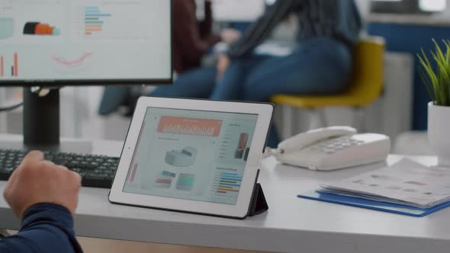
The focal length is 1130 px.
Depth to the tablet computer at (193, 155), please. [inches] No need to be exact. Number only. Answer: 71
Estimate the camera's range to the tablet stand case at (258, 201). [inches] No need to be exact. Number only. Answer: 69
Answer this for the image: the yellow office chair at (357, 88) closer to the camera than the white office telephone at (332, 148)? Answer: Nope.
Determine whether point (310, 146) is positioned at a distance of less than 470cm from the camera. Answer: Yep.
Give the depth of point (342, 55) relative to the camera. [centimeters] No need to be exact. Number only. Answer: 407
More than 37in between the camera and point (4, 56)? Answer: Yep.
